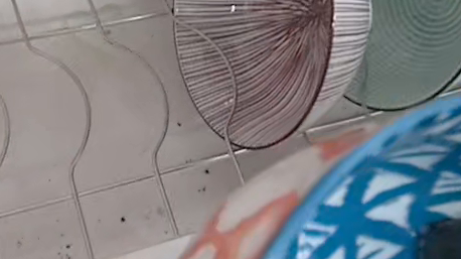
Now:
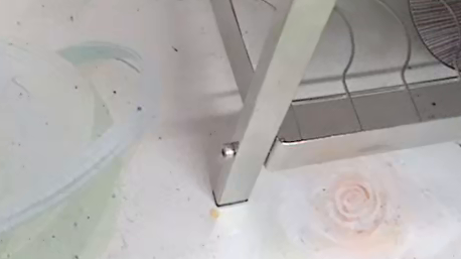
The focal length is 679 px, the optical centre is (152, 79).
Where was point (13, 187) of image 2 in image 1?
out of view
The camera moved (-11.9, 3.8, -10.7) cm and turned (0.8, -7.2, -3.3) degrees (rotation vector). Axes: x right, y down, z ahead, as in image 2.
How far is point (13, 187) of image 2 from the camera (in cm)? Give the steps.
Match in image 1: out of view, so can't triangulate
Depth ≈ 39.9 cm
